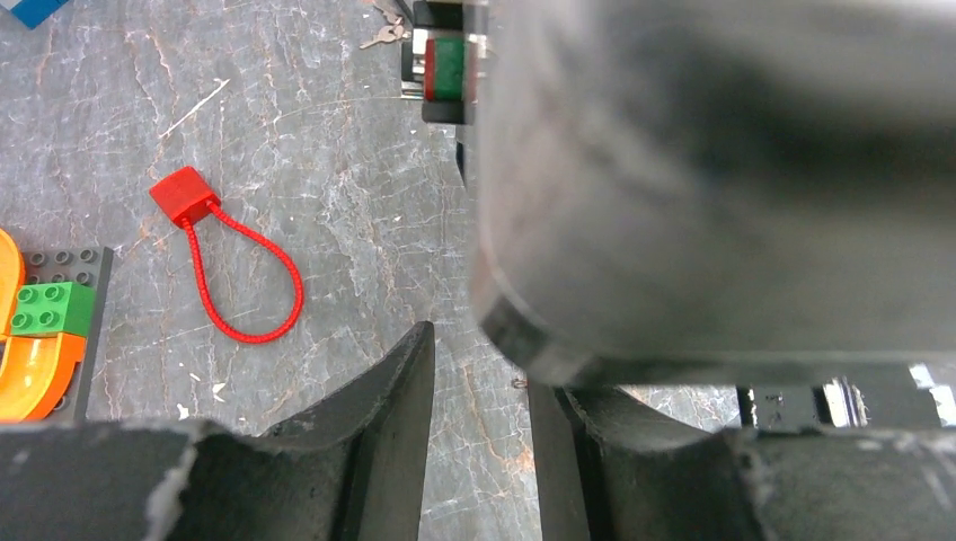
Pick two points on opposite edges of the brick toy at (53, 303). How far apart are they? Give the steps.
Actual size: about 3.2 cm
Opposite edges: (53, 283), (53, 334)
Apparent size = 334 - 283 = 51 px
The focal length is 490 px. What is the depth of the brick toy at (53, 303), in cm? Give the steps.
Depth = focal length * actual size / apparent size = 490 * 3.2 / 51 = 30.7 cm
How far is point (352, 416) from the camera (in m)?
0.08
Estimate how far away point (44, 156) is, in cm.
36.2
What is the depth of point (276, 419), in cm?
30.2
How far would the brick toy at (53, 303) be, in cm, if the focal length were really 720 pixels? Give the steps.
Depth = focal length * actual size / apparent size = 720 * 3.2 / 51 = 45.2 cm
